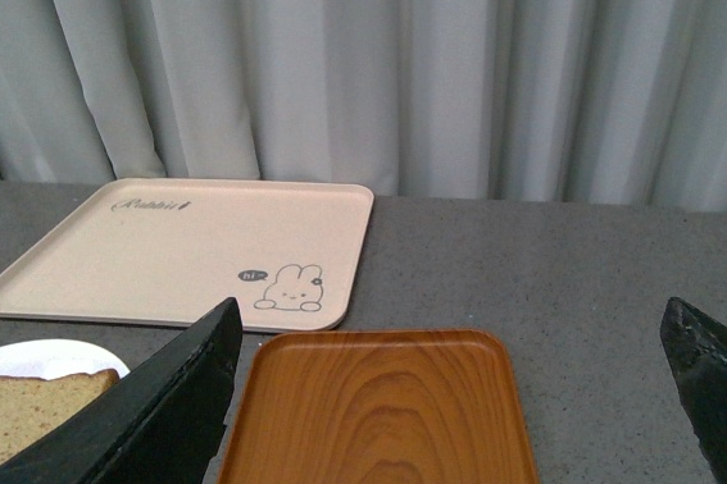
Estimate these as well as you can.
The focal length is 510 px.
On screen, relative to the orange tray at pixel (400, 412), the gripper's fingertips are higher.
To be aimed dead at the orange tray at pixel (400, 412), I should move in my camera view down.
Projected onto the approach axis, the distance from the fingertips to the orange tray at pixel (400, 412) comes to 7.3 inches.
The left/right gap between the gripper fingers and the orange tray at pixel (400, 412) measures 0.3 inches left.
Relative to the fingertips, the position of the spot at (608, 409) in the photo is lower.
